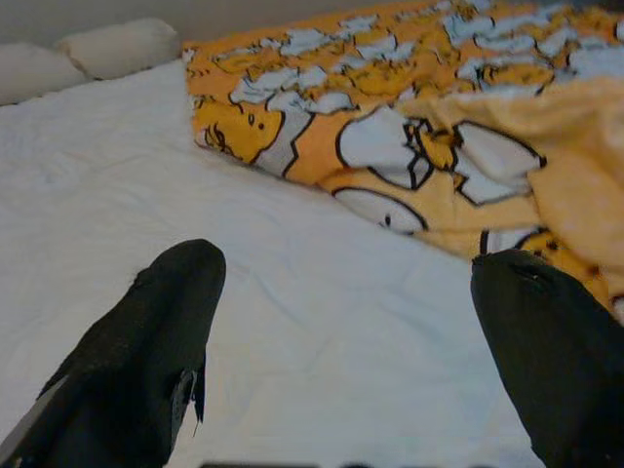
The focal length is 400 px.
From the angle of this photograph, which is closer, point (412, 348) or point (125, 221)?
point (412, 348)

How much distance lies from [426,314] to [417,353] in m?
0.04

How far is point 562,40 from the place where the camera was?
0.74 m

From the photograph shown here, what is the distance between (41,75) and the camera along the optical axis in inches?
38.99

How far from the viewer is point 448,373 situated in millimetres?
286

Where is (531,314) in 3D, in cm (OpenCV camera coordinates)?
(4.1, 1.4, 7.5)

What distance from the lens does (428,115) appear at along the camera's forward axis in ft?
1.56

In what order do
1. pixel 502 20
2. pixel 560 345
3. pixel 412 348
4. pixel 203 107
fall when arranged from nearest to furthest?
1. pixel 560 345
2. pixel 412 348
3. pixel 203 107
4. pixel 502 20

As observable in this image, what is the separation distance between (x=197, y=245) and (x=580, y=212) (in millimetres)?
330

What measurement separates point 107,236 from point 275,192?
8.12 inches

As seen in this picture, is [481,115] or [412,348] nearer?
[412,348]

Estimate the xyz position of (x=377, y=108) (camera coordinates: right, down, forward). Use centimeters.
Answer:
(7.9, -16.0, 49.7)

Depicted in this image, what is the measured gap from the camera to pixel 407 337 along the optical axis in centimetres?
31.3

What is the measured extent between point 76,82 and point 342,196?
3.009 feet

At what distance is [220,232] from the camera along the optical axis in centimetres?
45.2

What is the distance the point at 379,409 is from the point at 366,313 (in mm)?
83

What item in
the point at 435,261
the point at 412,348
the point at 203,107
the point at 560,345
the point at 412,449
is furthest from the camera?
the point at 203,107

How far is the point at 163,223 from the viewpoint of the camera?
1.585 feet

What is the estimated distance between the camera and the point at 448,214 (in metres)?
0.39

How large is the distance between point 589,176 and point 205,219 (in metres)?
0.39

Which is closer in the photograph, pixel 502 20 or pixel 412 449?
pixel 412 449

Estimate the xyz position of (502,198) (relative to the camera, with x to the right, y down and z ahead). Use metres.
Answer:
(0.180, -0.038, 0.383)

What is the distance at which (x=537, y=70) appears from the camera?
0.66 meters
